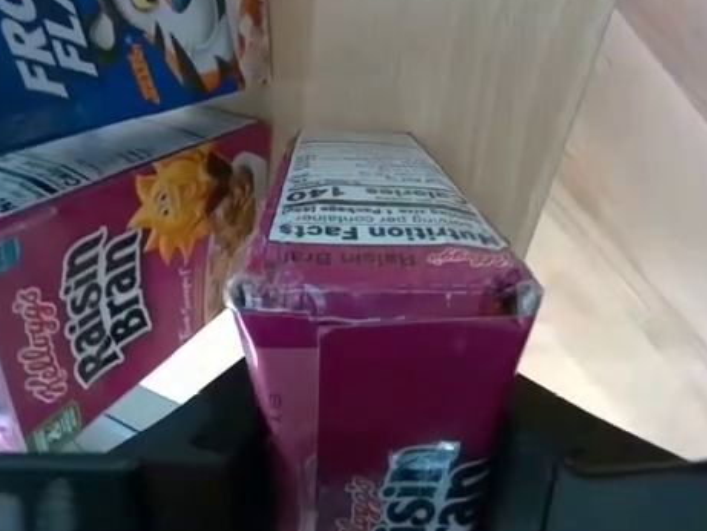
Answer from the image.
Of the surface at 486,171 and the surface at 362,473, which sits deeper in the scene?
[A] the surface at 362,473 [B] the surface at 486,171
[B]
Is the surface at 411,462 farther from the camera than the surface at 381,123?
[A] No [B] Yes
[A]
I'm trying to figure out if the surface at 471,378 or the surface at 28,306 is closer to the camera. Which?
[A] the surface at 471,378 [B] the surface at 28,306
[A]
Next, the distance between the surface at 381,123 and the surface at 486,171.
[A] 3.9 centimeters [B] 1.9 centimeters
[A]
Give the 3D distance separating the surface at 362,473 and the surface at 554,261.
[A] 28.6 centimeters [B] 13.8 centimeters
[A]
